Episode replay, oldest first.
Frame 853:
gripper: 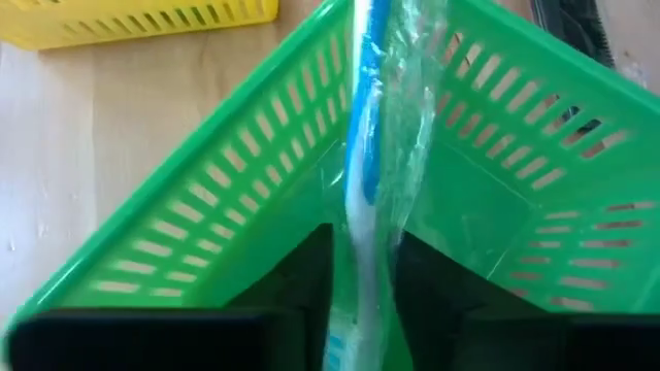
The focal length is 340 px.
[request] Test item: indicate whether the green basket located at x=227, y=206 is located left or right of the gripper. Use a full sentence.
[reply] To reach the green basket located at x=227, y=206, the hand has to go left.
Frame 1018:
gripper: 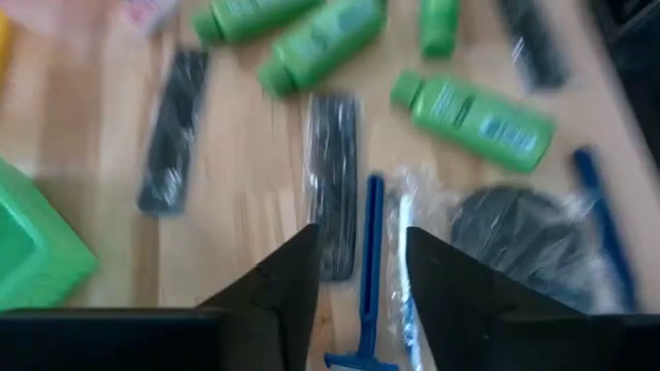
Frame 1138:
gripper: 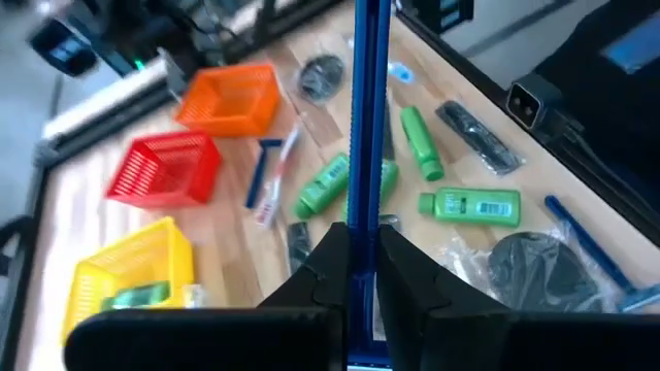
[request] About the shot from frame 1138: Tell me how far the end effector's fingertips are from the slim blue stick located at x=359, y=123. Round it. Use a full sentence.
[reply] From the fingertips, the distance to the slim blue stick located at x=359, y=123 comes to 0.04 m.
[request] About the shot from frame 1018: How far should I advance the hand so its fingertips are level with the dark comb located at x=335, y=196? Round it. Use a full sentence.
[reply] The forward distance from the fingertips along the tool axis to the dark comb located at x=335, y=196 is 0.09 m.
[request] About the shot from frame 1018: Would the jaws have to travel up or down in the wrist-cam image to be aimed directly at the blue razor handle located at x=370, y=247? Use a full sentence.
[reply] Aiming the end effector at the blue razor handle located at x=370, y=247 requires, in the camera image, a move down.
